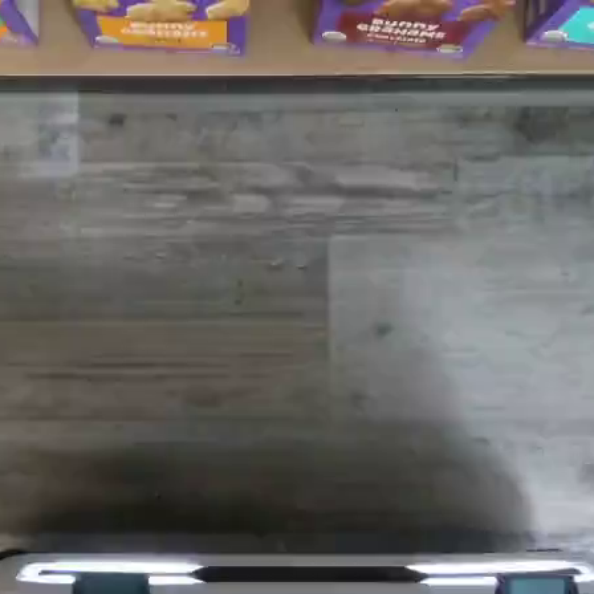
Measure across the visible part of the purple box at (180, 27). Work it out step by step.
Physical size ≈ 13.7 cm
Edge pixels: (81, 27), (245, 27)
Size in the image = 245 − 81 = 164 px
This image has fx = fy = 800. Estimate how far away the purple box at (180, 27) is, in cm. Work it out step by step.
Distance from the camera = focal length × physical size / size in the image = 800 × 13.7 / 164 = 66.8 cm
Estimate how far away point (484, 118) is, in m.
0.785
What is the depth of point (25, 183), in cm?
79.7
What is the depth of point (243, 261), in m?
0.792
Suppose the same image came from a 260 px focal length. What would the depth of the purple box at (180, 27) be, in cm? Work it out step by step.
Distance from the camera = focal length × physical size / size in the image = 260 × 13.7 / 164 = 21.7 cm
